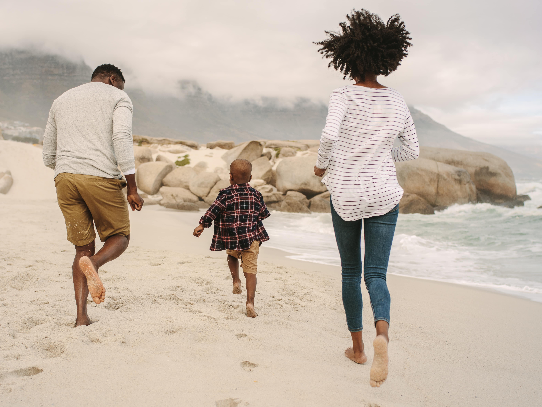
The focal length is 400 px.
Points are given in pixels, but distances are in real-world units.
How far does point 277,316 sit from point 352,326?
0.98 m

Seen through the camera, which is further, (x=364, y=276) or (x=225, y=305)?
(x=225, y=305)

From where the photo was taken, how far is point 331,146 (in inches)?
87.8

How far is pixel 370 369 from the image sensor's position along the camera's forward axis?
7.87 feet

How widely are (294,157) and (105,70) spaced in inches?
638

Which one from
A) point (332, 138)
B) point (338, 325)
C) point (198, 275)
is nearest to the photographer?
point (332, 138)

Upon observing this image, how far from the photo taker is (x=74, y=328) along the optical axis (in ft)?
8.14

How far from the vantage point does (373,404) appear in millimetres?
1969

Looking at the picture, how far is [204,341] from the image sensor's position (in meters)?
2.56

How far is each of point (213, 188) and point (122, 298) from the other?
13.1 metres

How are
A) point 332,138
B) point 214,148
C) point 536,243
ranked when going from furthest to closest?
point 214,148 → point 536,243 → point 332,138

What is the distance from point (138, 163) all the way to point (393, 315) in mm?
18524

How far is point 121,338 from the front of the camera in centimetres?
243

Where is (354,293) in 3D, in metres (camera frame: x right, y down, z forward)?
(0.48, 0.52, 2.39)

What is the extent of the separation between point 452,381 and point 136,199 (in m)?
2.15

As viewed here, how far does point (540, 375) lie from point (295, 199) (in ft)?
44.8

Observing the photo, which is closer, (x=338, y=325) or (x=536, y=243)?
(x=338, y=325)

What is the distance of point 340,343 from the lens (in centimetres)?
279

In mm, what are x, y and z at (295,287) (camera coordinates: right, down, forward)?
(261, 915, 4447)

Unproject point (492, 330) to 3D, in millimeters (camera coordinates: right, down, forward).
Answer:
(1784, 1032, 3425)

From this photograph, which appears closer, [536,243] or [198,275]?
[198,275]

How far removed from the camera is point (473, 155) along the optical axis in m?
19.0

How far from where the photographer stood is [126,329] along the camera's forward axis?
2605 millimetres
